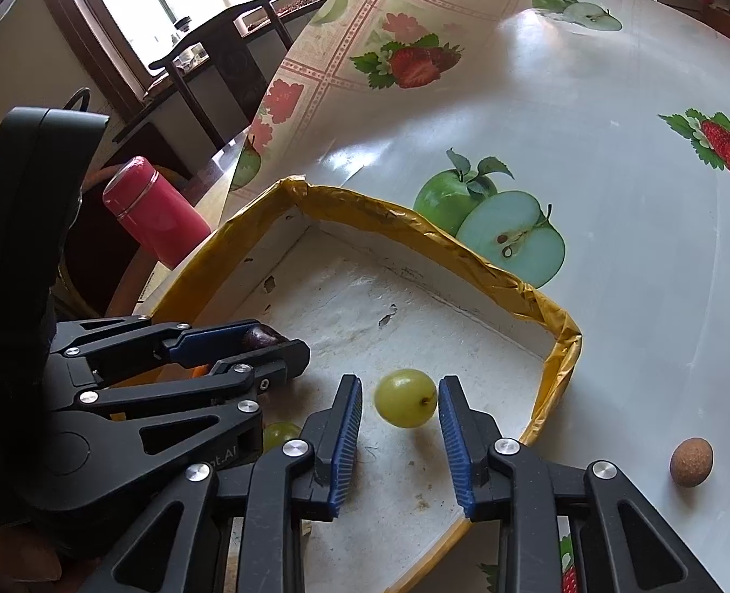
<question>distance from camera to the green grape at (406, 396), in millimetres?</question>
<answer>Roughly 115 mm.</answer>
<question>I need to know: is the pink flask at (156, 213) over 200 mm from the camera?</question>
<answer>Yep.</answer>
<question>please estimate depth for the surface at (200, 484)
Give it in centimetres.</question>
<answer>Roughly 6.2 cm.</answer>
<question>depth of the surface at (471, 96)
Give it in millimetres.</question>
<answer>Roughly 197 mm.</answer>
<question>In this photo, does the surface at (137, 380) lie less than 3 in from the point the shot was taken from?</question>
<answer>Nope.</answer>
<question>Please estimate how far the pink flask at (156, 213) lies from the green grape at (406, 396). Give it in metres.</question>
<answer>Roughly 0.308 m.</answer>
